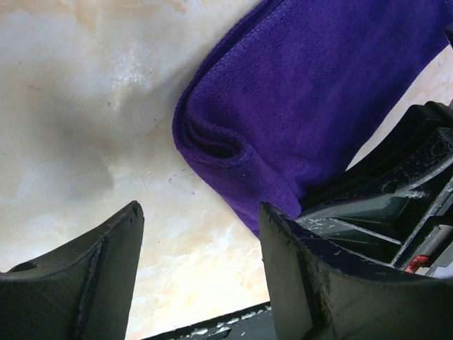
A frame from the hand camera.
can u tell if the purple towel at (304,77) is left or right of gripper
Right!
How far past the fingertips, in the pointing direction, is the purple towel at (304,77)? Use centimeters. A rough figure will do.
9 cm along the approach axis.
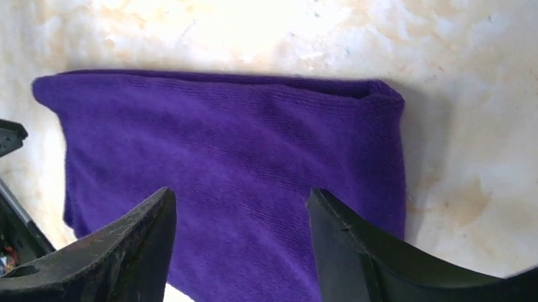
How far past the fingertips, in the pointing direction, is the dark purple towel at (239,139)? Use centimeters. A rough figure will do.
5 cm along the approach axis.
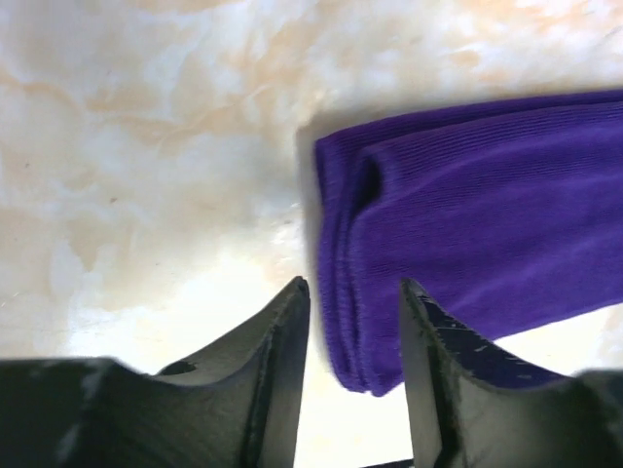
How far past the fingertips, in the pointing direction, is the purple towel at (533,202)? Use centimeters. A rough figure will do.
7 cm along the approach axis.
